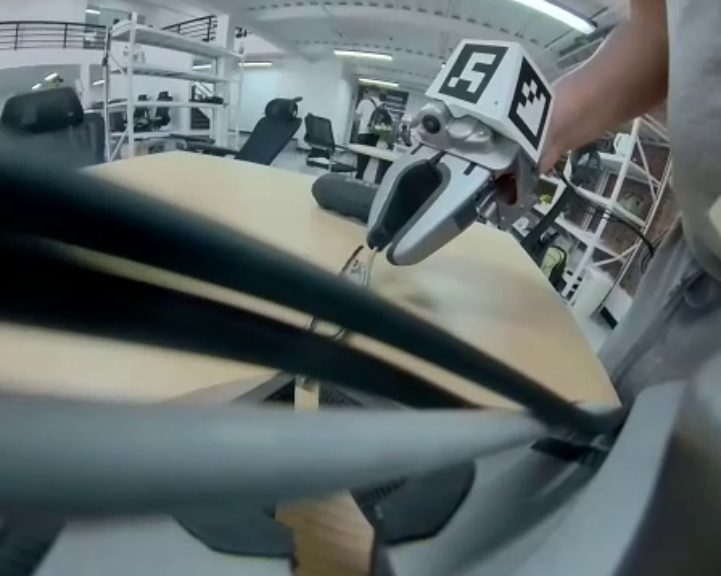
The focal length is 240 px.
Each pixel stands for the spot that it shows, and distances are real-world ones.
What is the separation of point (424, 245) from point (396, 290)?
2.55 inches

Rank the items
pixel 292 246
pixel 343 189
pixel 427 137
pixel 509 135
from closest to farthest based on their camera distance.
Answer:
pixel 509 135
pixel 427 137
pixel 292 246
pixel 343 189

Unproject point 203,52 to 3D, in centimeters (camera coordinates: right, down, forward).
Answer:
(-207.7, -337.8, 201.9)

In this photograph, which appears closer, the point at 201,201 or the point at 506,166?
the point at 506,166

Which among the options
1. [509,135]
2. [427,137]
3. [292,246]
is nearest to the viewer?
[509,135]

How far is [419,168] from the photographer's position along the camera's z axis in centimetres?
21.1

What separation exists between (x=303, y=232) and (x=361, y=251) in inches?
3.04

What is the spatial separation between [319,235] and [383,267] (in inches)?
3.53

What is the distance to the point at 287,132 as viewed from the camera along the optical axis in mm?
1231

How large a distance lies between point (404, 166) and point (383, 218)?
5.6cm

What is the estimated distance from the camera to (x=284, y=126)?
1.252 m

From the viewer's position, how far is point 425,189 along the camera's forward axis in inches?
8.90

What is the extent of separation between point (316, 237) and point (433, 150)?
0.532 ft

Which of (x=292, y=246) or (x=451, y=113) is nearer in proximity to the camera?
(x=451, y=113)

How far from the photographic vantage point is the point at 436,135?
18.9 cm

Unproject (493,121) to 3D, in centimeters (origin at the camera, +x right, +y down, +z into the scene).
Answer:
(9.7, -10.9, 14.1)

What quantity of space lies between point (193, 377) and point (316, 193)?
31.1 cm

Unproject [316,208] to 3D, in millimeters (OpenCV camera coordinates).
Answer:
(-69, -128, 373)

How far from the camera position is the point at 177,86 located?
3.285 m

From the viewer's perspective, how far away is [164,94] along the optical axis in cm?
322.4

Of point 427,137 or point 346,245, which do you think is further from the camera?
point 346,245

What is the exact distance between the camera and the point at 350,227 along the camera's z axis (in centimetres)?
33.8

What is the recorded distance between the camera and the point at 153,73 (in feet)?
5.042
